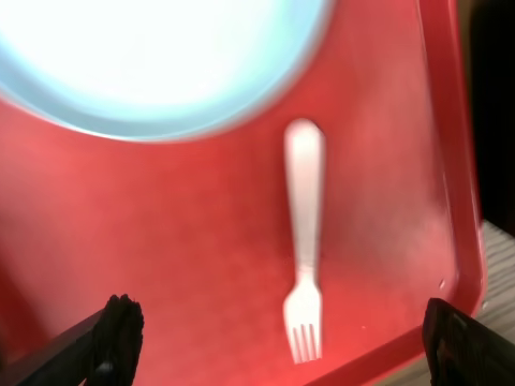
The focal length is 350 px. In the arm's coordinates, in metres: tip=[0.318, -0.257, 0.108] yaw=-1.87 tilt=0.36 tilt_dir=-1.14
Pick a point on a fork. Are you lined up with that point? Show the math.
Fork: at (305, 140)
Spot straight below the gripper: (226, 207)
Gap right in the image ≈ 0.047 m
Gap up in the image ≈ 0.040 m
Image right, in the arm's axes = (cos(yaw), sin(yaw)) = (cos(-1.87), sin(-1.87)) = (-0.295, -0.956)
Image up, in the arm's axes = (-sin(yaw), cos(yaw)) = (0.956, -0.295)
Move = gap right × image right + gap up × image up = 0.047 × (-0.295, -0.956) + 0.040 × (0.956, -0.295) = (0.024, -0.057) m
Goal = tip + move = (0.318, -0.257) + (0.024, -0.057) = (0.342, -0.314) m
Distance to move = √(0.024² + (-0.057)²) = 0.062 m
Lined up (within 0.02 m)? 0.062 ≥ 0.02, so no
